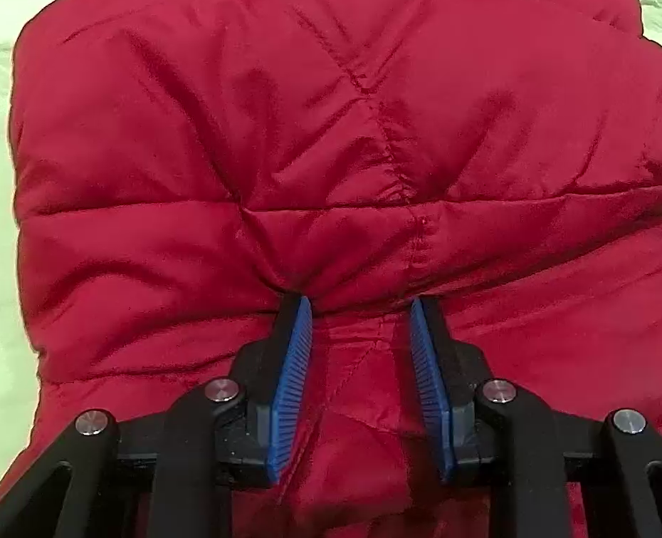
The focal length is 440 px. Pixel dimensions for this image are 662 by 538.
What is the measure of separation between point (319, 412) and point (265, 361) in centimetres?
2.6

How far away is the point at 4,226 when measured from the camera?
13.8cm

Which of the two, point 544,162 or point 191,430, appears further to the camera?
point 544,162

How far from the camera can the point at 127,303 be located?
0.099m

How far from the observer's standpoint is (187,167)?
0.338 ft

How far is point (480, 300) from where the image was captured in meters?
0.123

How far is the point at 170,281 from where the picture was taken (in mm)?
102

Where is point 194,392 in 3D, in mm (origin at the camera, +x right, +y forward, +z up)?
(-26, 81, -25)

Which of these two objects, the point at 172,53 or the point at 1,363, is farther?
the point at 1,363

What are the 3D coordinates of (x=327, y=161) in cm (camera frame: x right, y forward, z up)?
(-0.1, 10.1, 2.5)

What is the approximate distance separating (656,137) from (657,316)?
0.059 m

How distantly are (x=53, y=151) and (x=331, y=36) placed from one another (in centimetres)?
7.8

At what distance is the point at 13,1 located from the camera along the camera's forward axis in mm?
163

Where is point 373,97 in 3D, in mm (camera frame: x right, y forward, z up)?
(10, 99, 41)

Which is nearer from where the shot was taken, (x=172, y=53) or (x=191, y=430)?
(x=191, y=430)

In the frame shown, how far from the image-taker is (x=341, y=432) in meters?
0.106

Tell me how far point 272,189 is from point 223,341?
0.134 ft

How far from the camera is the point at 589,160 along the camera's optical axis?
0.352ft

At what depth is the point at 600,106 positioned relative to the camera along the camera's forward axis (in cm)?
10.8

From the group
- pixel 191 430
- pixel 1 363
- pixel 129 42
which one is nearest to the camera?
pixel 191 430

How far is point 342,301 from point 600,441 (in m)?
0.073

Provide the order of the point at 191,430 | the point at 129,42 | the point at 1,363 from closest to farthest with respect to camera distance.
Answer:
1. the point at 191,430
2. the point at 129,42
3. the point at 1,363
